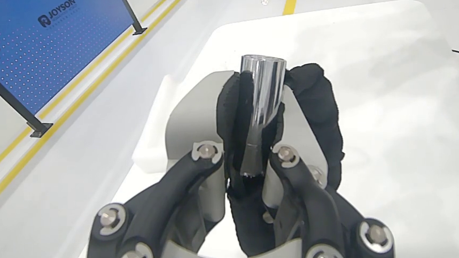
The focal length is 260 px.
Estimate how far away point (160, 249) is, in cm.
6.4
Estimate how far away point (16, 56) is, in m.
1.792
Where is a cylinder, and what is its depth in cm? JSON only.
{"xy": [261, 72], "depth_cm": 10.2}
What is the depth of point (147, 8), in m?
3.154
